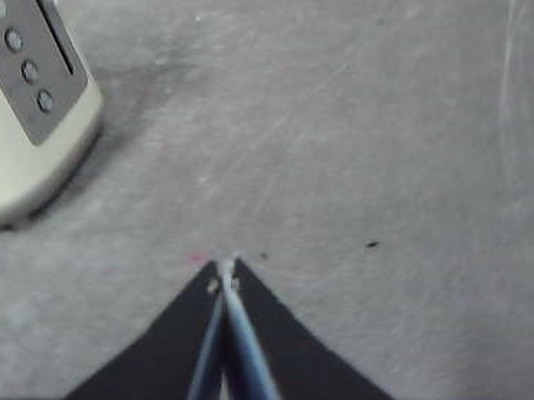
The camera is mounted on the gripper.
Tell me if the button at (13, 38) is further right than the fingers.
no

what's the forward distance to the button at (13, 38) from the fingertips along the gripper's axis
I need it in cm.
about 27.3cm

